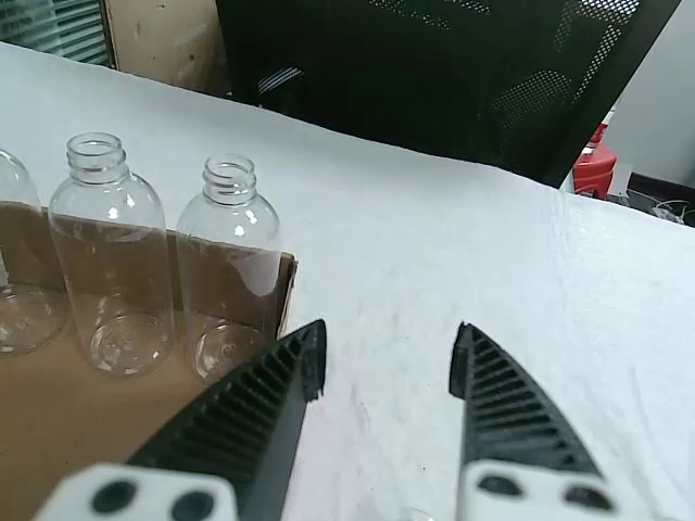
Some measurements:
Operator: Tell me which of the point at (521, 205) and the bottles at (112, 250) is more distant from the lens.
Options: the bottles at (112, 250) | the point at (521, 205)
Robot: the point at (521, 205)
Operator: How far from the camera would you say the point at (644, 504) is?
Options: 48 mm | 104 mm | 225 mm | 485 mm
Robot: 225 mm
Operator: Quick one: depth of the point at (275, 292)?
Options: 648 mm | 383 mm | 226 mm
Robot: 226 mm
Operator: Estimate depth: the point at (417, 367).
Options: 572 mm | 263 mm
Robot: 263 mm
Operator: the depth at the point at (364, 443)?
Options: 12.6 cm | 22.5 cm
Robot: 22.5 cm
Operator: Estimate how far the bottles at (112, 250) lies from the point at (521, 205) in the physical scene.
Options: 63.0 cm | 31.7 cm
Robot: 31.7 cm
